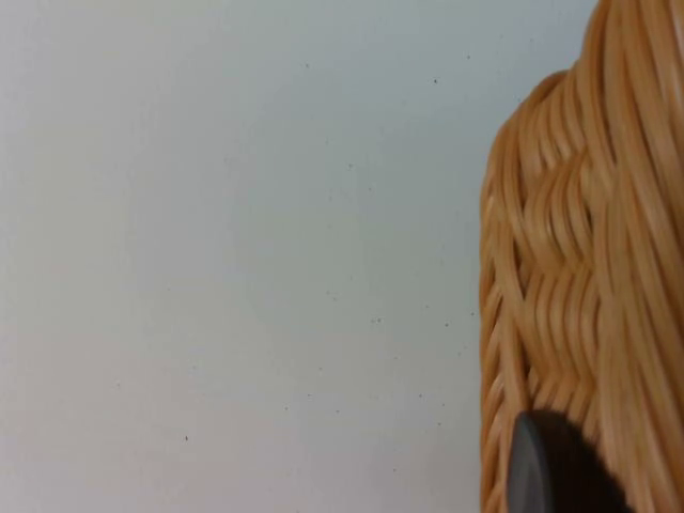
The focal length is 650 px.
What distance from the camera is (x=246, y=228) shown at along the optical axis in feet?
0.819

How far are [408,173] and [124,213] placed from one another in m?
0.117

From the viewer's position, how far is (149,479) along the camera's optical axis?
22.2 cm

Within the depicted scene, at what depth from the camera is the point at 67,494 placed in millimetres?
211

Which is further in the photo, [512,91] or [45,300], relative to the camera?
[512,91]

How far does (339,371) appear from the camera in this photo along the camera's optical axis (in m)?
0.255

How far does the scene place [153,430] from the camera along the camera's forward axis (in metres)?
0.225

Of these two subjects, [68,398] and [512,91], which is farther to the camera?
[512,91]

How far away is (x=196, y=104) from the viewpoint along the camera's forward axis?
250mm

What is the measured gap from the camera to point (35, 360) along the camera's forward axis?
0.701 feet

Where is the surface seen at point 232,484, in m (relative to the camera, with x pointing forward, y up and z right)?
(0.232, -0.076, -0.040)

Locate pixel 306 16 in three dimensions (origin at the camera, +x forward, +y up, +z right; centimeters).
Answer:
(27.6, 10.5, -1.7)

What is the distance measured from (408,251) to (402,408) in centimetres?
6.4

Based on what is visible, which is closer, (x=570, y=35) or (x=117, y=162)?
(x=117, y=162)

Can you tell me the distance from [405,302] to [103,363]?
0.386ft

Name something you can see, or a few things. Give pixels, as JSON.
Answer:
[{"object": "basket", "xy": [583, 299]}]

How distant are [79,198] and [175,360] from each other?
0.065m

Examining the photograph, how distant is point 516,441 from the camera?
118 mm
